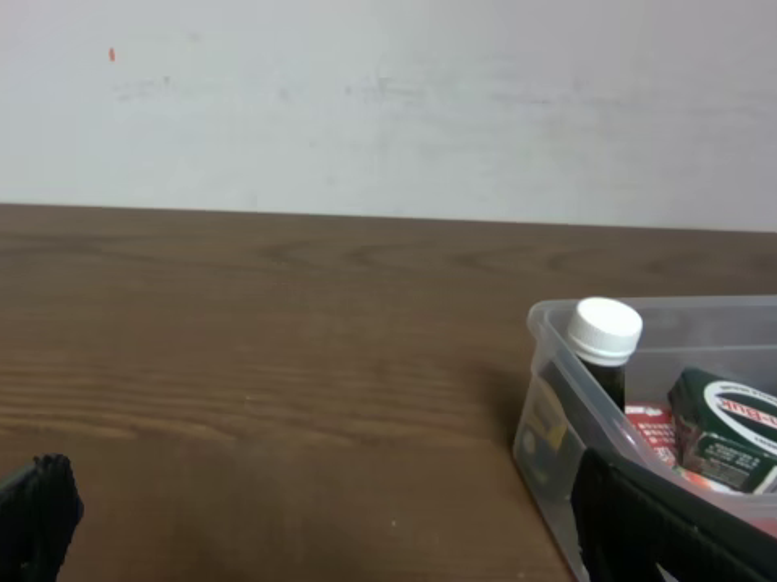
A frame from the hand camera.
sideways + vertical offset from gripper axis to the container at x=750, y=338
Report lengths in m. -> 0.260 metres to the right, then 0.089 metres down
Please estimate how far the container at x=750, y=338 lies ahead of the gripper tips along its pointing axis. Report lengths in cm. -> ~19.7 centimetres
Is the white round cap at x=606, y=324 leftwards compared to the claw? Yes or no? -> No
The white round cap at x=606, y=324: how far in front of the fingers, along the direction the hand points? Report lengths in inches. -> ~5.5 inches
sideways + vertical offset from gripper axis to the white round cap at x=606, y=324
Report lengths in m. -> 0.135 metres to the right, then 0.048 metres down
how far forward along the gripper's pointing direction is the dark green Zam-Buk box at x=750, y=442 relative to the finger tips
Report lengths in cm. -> ~12.0 centimetres
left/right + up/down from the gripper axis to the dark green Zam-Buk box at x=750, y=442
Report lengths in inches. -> 8.1 inches to the right, then 4.0 inches down
